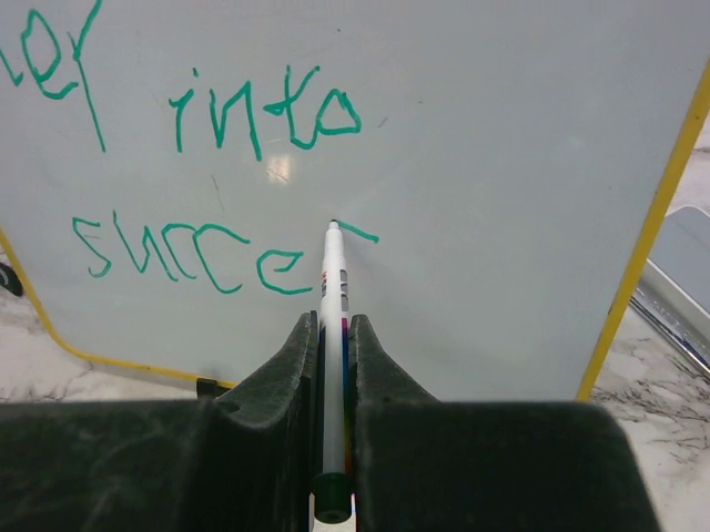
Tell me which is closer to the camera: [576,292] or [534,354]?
[576,292]

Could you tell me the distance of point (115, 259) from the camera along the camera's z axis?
0.26 metres

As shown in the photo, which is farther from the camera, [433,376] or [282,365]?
[433,376]

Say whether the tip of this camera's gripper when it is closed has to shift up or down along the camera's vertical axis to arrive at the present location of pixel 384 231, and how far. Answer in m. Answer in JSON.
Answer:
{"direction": "up", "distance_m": 0.038}

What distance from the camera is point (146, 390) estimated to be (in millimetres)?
316

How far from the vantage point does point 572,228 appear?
18.7 centimetres

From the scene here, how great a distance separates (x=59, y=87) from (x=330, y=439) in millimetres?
208

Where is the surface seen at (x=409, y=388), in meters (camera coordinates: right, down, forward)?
(0.010, 0.024, 0.087)

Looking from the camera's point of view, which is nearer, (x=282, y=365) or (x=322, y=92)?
(x=282, y=365)

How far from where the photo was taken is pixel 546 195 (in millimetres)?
182

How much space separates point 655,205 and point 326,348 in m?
0.14

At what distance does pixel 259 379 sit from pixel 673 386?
0.981ft

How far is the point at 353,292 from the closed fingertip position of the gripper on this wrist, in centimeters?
8.3

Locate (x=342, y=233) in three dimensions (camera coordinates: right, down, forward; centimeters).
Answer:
(-0.8, -1.7, 21.1)

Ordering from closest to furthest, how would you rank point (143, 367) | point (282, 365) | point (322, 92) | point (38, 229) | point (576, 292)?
point (282, 365) → point (322, 92) → point (576, 292) → point (38, 229) → point (143, 367)

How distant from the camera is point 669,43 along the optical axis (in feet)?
0.47

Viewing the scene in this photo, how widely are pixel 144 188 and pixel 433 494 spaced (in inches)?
9.11

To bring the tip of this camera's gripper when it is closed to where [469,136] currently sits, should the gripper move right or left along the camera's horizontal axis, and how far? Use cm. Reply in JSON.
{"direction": "right", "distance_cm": 5.1}

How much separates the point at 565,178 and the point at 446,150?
0.05 meters

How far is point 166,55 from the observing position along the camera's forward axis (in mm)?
181

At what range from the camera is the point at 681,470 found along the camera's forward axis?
0.25 metres

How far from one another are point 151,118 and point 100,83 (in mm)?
26

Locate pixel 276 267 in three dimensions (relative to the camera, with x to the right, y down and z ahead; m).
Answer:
(-0.044, -0.001, 0.233)

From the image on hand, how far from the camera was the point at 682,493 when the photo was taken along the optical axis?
0.25 meters

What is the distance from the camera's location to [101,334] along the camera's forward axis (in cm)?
29.9

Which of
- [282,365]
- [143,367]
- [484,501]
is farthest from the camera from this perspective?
[143,367]

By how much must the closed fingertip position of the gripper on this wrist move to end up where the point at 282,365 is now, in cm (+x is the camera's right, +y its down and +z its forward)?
(-1.2, 0.3, -4.8)
